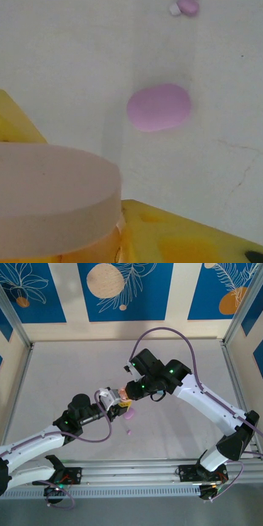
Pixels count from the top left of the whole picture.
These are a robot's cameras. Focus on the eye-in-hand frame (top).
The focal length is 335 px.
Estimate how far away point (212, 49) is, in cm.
32.1
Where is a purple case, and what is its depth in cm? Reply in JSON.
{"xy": [159, 106], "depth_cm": 30.8}
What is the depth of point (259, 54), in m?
0.310
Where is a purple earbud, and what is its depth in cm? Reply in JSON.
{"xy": [187, 5], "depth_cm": 31.7}
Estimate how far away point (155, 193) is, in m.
0.331
